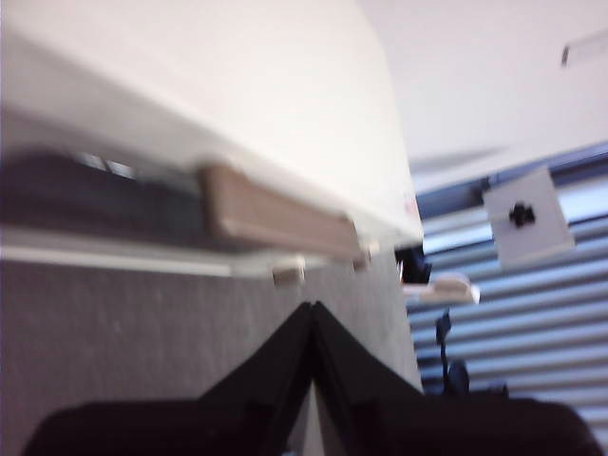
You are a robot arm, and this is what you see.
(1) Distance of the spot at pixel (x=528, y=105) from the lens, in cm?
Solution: 103.8 cm
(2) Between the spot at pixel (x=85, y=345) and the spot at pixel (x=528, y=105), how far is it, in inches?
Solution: 42.1 in
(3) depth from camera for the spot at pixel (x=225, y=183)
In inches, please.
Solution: 6.0 in
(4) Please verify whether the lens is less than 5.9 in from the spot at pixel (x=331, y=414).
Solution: Yes
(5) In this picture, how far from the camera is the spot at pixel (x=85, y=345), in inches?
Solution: 11.6 in
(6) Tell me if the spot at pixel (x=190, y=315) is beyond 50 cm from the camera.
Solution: No
